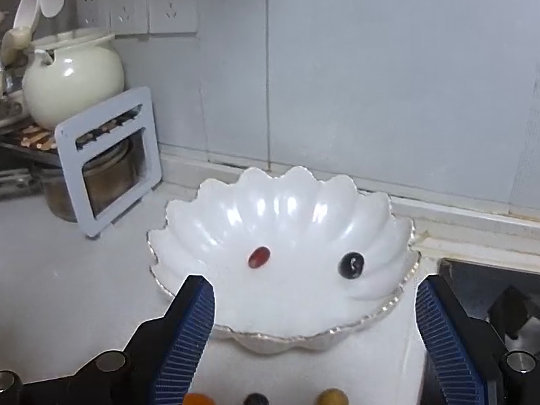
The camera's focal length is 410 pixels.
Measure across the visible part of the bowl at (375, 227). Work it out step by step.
Actual size: about 27.3 cm
Edges: (151, 251), (410, 251)
Apparent size = 410 - 151 = 259 px
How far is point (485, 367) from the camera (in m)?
0.072
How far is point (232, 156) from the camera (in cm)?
60.0
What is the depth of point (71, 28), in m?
0.591
